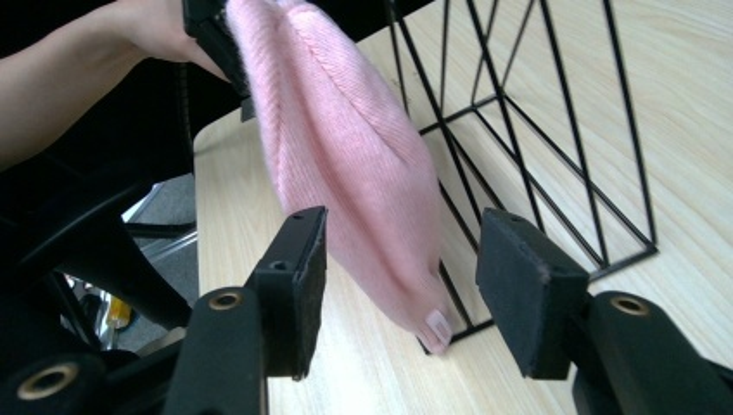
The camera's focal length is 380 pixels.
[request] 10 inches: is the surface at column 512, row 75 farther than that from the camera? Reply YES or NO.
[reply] YES
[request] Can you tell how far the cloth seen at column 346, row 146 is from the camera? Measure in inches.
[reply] about 6.1 inches
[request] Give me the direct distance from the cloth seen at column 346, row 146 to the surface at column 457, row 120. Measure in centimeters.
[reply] about 22.6 centimeters
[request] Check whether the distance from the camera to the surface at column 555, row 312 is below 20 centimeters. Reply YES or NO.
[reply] YES
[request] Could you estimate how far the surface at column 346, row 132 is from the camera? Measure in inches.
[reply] about 6.0 inches
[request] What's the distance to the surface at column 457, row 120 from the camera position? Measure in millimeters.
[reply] about 352 millimeters
